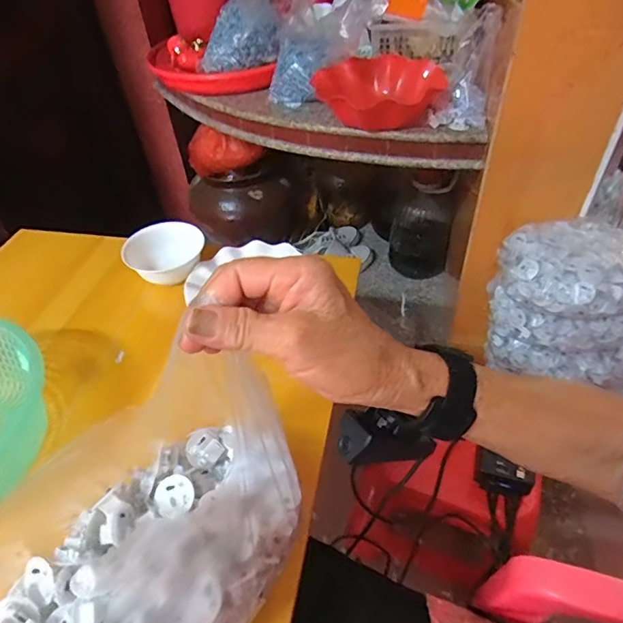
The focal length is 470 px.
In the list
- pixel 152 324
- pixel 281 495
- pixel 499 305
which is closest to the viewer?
pixel 281 495

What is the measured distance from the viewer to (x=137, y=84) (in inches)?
47.22

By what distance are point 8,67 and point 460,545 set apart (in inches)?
52.16

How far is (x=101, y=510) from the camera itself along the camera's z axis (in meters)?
0.36

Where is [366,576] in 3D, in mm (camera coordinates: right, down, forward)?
(56, 272, 481)

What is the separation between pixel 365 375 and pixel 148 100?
4.005ft

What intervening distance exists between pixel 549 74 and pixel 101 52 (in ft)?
3.28

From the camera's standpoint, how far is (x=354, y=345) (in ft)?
0.82

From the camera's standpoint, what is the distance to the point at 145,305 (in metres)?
0.67

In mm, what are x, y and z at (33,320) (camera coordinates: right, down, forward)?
(-391, 13, 658)

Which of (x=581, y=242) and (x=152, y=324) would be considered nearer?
(x=152, y=324)

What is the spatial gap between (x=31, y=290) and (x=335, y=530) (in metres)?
0.67

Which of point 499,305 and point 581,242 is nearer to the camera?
point 581,242

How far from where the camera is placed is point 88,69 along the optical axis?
44.68 inches

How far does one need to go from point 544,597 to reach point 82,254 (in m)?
0.75

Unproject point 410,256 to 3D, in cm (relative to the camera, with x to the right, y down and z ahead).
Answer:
(27.8, -15.4, 131.1)

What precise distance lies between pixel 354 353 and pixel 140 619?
0.754 feet

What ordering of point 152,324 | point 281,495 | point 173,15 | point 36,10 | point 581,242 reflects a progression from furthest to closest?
point 173,15 → point 36,10 → point 581,242 → point 152,324 → point 281,495

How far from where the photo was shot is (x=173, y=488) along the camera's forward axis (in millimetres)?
376

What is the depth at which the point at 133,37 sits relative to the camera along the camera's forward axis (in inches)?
44.45

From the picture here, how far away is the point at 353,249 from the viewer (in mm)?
1383

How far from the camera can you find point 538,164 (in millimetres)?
834

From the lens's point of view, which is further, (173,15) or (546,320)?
(173,15)
